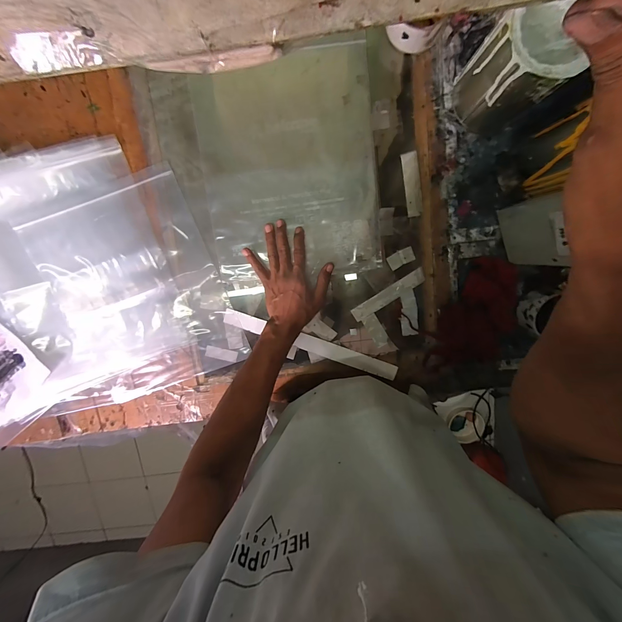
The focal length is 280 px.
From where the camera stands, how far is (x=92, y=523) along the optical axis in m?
1.424

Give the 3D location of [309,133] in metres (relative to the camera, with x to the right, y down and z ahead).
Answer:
(-0.002, -0.285, 0.453)

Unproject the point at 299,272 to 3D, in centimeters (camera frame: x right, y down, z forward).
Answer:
(-1.8, -6.2, 45.9)

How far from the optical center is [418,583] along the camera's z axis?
0.551 feet

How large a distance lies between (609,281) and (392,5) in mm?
163

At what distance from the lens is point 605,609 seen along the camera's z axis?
17.5 centimetres

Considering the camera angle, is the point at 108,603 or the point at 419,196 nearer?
the point at 108,603

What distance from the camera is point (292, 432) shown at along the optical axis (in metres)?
0.339

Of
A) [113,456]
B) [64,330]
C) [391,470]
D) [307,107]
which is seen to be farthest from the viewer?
[113,456]

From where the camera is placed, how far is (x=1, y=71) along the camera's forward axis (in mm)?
99

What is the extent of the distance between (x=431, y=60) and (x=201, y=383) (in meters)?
0.658

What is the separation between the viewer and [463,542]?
20.0cm

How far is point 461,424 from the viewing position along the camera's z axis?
52.93 inches

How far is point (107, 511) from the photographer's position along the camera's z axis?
1.445 metres

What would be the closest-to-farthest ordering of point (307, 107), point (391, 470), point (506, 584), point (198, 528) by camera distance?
point (506, 584)
point (391, 470)
point (198, 528)
point (307, 107)

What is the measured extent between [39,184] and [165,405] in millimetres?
422

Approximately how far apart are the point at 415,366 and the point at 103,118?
66.5 centimetres

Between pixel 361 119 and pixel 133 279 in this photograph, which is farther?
pixel 133 279

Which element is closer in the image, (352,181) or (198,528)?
(198,528)

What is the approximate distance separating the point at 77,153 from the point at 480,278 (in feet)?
2.291

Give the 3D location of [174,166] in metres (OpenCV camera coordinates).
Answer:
(-0.222, -0.236, 0.460)

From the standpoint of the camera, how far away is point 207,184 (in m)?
0.461

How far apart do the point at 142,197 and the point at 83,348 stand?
11.45 inches
